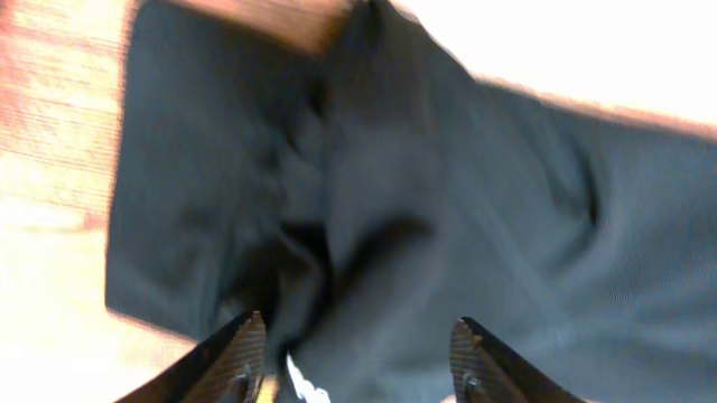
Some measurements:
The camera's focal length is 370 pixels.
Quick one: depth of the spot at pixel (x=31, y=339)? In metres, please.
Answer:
Approximately 0.236 m.
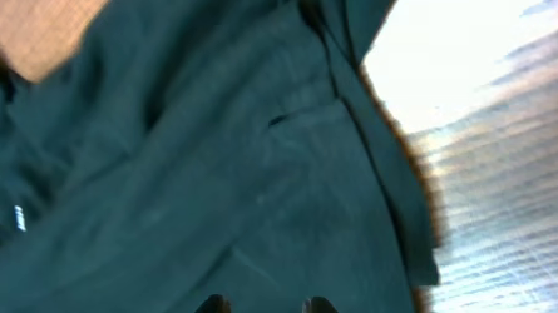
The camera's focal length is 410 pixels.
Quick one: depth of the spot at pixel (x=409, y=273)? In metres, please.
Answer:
Approximately 0.192 m.
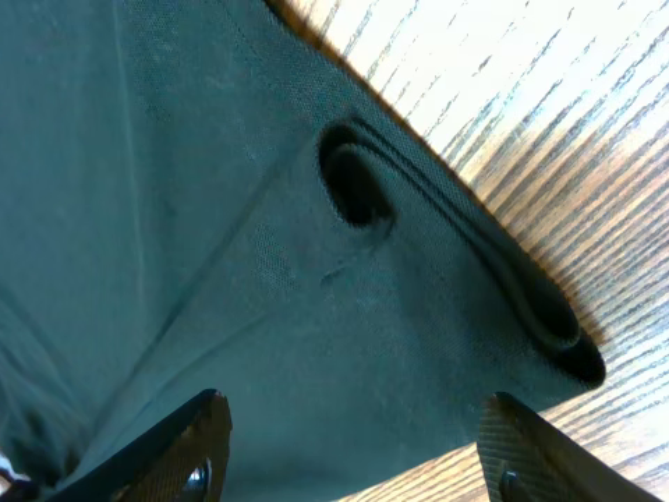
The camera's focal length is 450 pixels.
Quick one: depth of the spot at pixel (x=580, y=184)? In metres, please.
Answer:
Approximately 0.107 m.
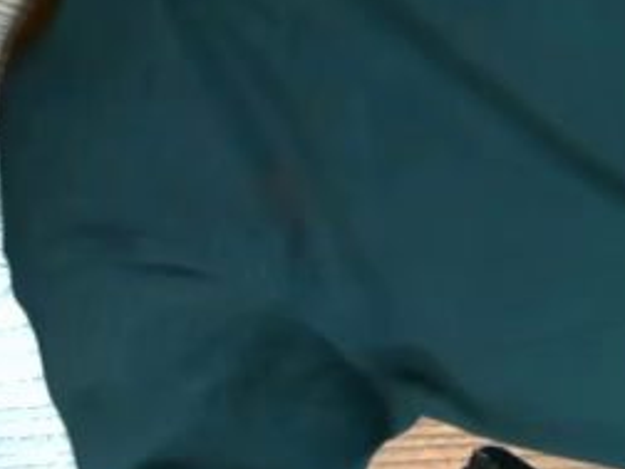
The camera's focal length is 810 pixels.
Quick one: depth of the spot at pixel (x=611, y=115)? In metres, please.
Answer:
Approximately 0.333 m.
